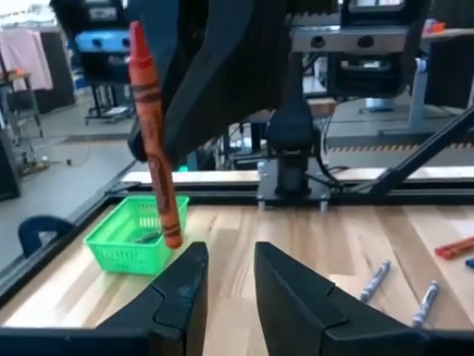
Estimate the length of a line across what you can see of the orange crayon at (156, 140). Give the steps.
Real size ≈ 9.1 cm
Opposite edges: (131, 23), (179, 246)
Size in pixels = √((179 − 131)² + (246 − 23)²) = 228 px
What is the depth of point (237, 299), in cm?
42.4
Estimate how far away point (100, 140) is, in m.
4.800
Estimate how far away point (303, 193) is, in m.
0.622
